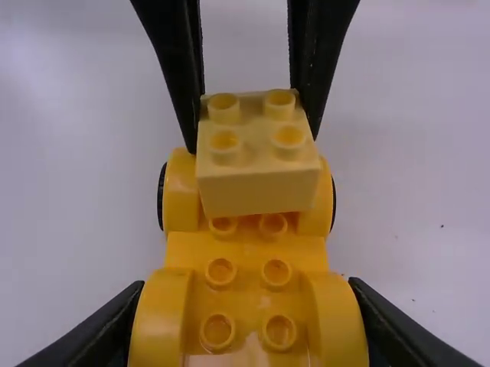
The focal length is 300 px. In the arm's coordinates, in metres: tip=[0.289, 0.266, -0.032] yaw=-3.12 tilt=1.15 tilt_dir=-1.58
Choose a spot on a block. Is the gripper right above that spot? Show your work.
Block: pixel (259, 166)
Spot straight below the gripper: (248, 296)
Error right in the image: about -0.001 m
Error up in the image: about 0.022 m
Image right, in the arm's axes = (cos(yaw), sin(yaw)) = (cos(-3.12), sin(-3.12)) = (-1.000, -0.022)
Image up, in the arm's axes = (-sin(yaw), cos(yaw)) = (0.022, -1.000)
Move = error right * image right + error up * image up = -0.001 * (-1.000, -0.022) + 0.022 * (0.022, -1.000) = (0.001, -0.022) m
Target = tip + move = (0.289, 0.266) + (0.001, -0.022) = (0.290, 0.244) m
Length of the move = sqrt(0.001^2 + (-0.022)^2) = 0.022 m
Lined up (within 0.02 m)? 0.022 >= 0.02, so no
